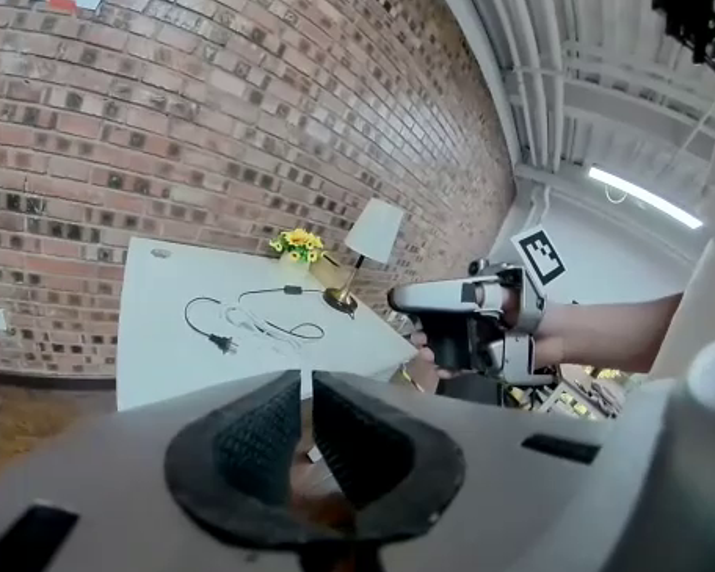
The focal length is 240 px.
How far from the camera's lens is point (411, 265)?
1.861 m

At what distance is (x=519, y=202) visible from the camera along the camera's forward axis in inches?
126.89

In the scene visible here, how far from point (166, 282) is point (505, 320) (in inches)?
24.92

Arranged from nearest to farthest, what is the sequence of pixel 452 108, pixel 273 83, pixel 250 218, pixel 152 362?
pixel 152 362
pixel 273 83
pixel 250 218
pixel 452 108

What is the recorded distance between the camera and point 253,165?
0.664 meters

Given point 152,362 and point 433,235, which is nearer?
point 152,362

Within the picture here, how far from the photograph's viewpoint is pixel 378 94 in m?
0.838

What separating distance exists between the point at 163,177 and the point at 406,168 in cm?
115.6

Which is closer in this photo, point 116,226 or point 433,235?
point 116,226

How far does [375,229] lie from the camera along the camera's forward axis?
725 mm

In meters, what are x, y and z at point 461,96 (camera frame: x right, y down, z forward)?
(0.734, -1.175, 1.229)

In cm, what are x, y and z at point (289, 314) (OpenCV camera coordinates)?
(-18.4, 8.0, 62.9)

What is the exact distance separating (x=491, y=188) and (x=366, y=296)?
6.232ft

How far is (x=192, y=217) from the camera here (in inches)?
24.10

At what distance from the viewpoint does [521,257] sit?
0.220m

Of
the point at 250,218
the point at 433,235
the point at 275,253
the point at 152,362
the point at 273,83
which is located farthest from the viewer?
the point at 433,235

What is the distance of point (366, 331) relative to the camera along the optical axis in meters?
0.775

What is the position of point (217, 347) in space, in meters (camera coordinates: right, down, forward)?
(-0.232, 0.111, 0.352)

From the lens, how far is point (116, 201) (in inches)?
16.55

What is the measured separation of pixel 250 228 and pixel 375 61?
86.5 cm

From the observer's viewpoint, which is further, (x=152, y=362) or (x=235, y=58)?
(x=235, y=58)

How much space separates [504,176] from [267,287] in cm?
297.7

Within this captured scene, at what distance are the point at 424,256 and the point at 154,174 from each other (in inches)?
72.24
